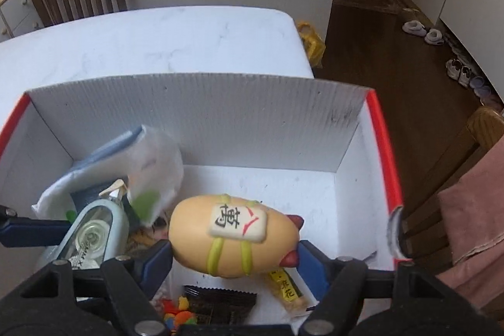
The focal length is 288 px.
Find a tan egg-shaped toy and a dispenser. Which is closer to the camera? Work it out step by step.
Tan egg-shaped toy: at (230, 235), depth ≈ 13.0 cm
Dispenser: at (95, 235), depth ≈ 16.2 cm
Comparison: 13.0 < 16.2
Closer: tan egg-shaped toy
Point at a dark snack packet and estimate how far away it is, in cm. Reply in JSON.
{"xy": [218, 305], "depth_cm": 18.8}
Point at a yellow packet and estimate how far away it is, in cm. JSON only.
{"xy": [285, 289], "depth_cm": 19.6}
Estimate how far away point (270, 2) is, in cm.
105.3
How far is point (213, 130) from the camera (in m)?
0.23
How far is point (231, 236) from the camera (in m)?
0.13
